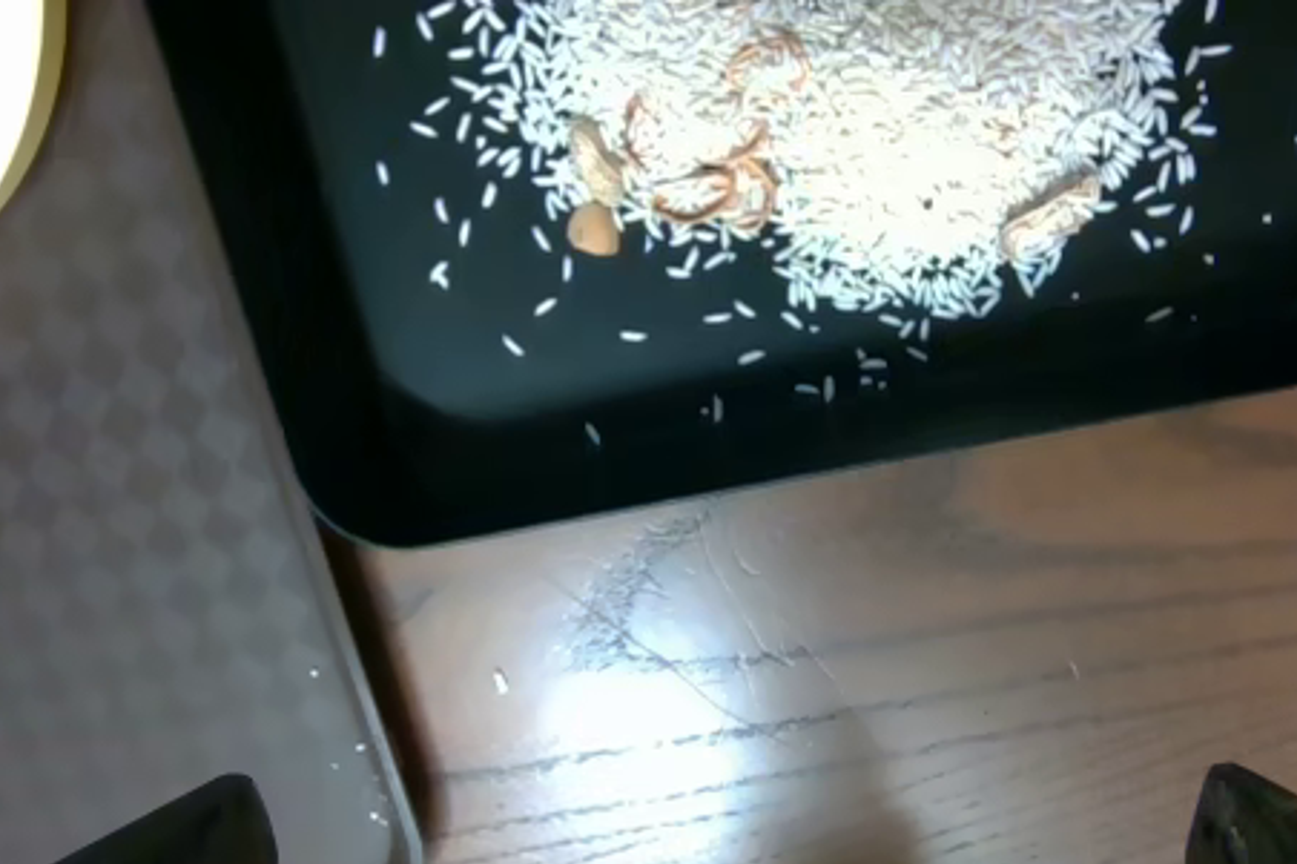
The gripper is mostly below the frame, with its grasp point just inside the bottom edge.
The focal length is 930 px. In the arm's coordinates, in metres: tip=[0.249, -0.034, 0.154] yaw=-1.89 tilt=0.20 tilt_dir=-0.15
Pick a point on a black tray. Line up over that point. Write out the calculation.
Black tray: pixel (262, 317)
Spot straight below the gripper: (734, 495)
Error right in the image ~ -0.114 m
Error up in the image ~ 0.049 m
Image right, in the arm's axes = (cos(yaw), sin(yaw)) = (cos(-1.89), sin(-1.89)) = (-0.314, -0.949)
Image up, in the arm's axes = (-sin(yaw), cos(yaw)) = (0.949, -0.314)
Move = error right * image right + error up * image up = -0.114 * (-0.314, -0.949) + 0.049 * (0.949, -0.314) = (0.082, 0.093) m
Target = tip + move = (0.249, -0.034) + (0.082, 0.093) = (0.331, 0.059) m
Distance to move = sqrt(0.082**2 + 0.093**2) = 0.124 m
Lined up already (within 0.02 m)? 0.124 >= 0.02, so no
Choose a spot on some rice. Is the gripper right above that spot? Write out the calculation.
Rice: pixel (893, 144)
Spot straight below the gripper: (734, 495)
Error right in the image ~ 0.038 m
Error up in the image ~ 0.091 m
Image right, in the arm's axes = (cos(yaw), sin(yaw)) = (cos(-1.89), sin(-1.89)) = (-0.314, -0.949)
Image up, in the arm's axes = (-sin(yaw), cos(yaw)) = (0.949, -0.314)
Move = error right * image right + error up * image up = 0.038 * (-0.314, -0.949) + 0.091 * (0.949, -0.314) = (0.074, -0.065) m
Target = tip + move = (0.249, -0.034) + (0.074, -0.065) = (0.323, -0.099) m
Distance to move = sqrt(0.074**2 + (-0.065)**2) = 0.098 m
Lined up (within 0.02 m)? 0.098 >= 0.02, so no
